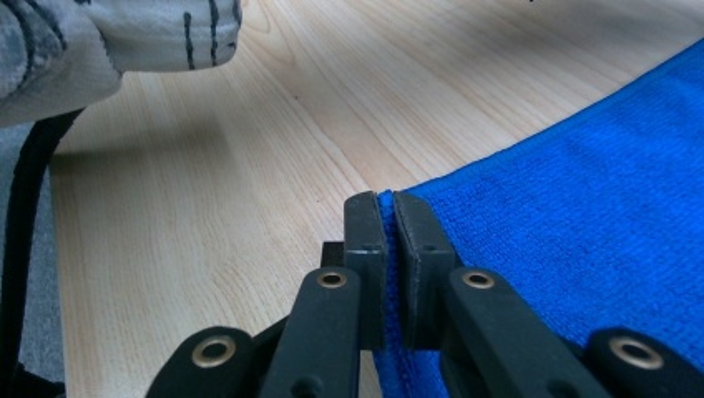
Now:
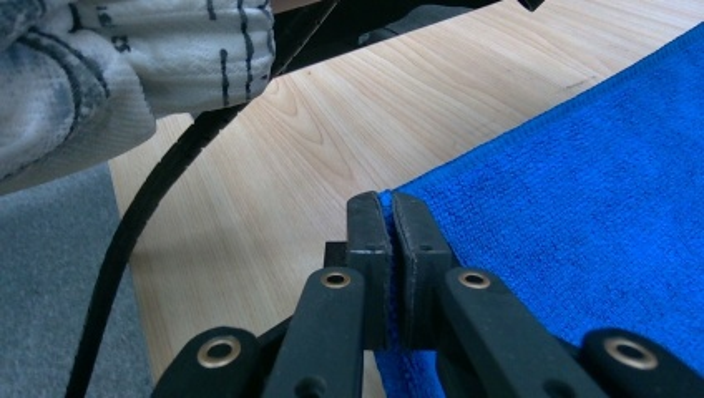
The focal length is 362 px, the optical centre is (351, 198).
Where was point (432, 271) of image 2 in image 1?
on the gripper
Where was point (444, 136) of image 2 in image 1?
[402, 24]
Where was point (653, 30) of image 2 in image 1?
out of view
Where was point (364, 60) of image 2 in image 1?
out of view
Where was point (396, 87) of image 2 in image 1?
out of view
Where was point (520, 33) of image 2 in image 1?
out of view
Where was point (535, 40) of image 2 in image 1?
out of view
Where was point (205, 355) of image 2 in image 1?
on the gripper
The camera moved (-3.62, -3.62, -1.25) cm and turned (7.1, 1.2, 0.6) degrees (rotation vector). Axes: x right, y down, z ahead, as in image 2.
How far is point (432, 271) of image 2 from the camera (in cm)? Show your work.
Same point in image 1: it moves with the camera, so can't triangulate
Estimated depth ≈ 7.6 cm
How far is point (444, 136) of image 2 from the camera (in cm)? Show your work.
Same point in image 1: (402, 24)
Lens distortion: small
Corrected for the turn = (402, 24) rotated by (-7.1, -1.2, -0.6) degrees = (390, 76)
Parallax in y = 76 - 136 = -60 px
Pixels from centre = 76 - 198 = -122 px
Depth = (focal length * move down - pixels from centre * move ahead) / parallax = (362 * (-3.62) - (-122) * (-1.25)) / (-60) = (-1310.44 - 152.5) / (-60) = -1462.94 / (-60) = 24.4 cm
